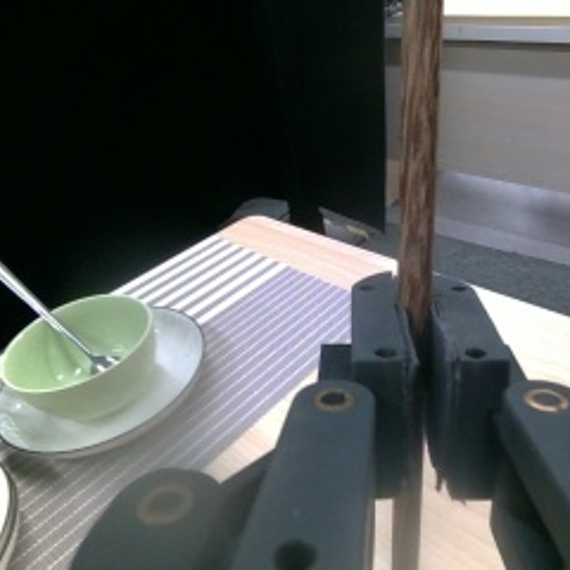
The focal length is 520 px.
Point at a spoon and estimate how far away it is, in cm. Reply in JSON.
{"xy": [36, 305], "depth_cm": 47.2}
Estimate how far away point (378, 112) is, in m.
1.469
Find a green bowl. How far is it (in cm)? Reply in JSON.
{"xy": [46, 374], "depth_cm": 45.6}
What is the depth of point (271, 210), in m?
1.924
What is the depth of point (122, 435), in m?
0.399
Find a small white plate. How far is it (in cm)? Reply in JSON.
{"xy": [46, 433], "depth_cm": 43.0}
